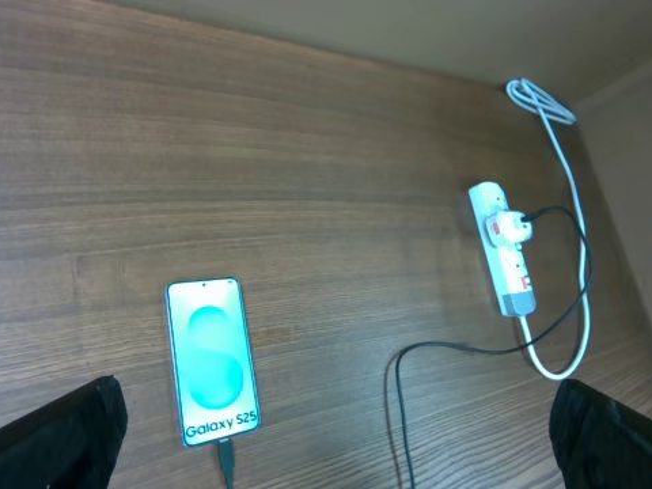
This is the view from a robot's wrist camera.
depth at the point at (284, 357): 451 millimetres
depth at the point at (212, 174): 476 millimetres
the point at (139, 247) distance from lens: 417 millimetres
more distant of the point at (488, 366) / the point at (342, 326): The point at (488, 366)
distance camera to the point at (219, 57): 527 millimetres
the point at (481, 457) depth estimate: 533 millimetres
line length the point at (219, 57) to the point at (212, 174): 156 millimetres
